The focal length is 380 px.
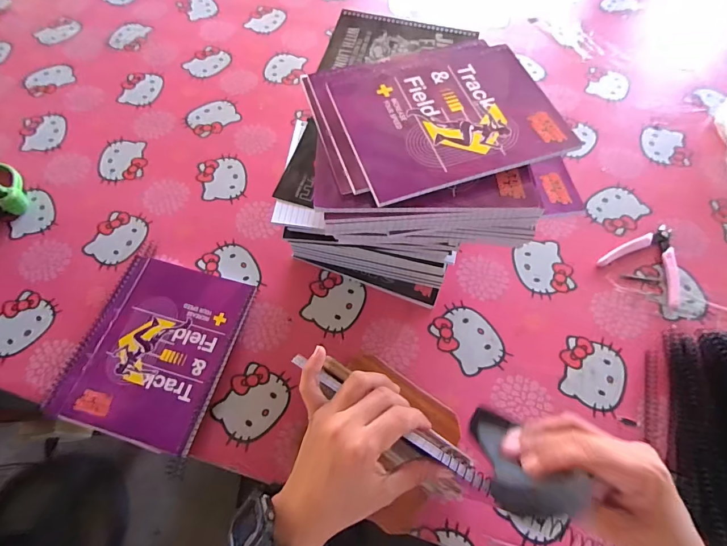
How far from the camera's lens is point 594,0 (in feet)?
2.589

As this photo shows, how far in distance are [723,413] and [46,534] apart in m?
1.522

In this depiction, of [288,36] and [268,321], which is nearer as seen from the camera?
[268,321]

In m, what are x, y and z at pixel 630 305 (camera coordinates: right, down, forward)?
(0.338, 0.041, 0.486)

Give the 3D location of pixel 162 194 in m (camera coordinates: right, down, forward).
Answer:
(-0.298, -0.116, 0.569)

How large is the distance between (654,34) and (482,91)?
620mm

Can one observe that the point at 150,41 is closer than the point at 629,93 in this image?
No

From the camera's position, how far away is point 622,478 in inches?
9.21

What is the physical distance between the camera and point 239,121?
62.9 cm

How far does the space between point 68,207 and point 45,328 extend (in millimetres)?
183

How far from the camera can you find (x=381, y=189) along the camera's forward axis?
0.326m

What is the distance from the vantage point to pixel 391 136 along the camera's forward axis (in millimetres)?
349

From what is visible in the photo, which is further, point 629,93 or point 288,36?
point 288,36

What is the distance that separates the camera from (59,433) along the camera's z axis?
82.9cm

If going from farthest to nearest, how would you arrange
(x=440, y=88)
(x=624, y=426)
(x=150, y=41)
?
(x=150, y=41), (x=624, y=426), (x=440, y=88)

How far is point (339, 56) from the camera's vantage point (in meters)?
0.523

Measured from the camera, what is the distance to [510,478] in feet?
0.754

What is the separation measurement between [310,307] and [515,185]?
0.915 feet

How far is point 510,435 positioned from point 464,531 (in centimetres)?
18.1

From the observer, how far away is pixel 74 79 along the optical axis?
68.4 cm

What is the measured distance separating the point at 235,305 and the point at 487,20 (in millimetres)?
708

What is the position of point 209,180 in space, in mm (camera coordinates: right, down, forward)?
(-234, -141, 584)

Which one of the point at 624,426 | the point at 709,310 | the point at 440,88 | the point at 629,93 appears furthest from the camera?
the point at 629,93
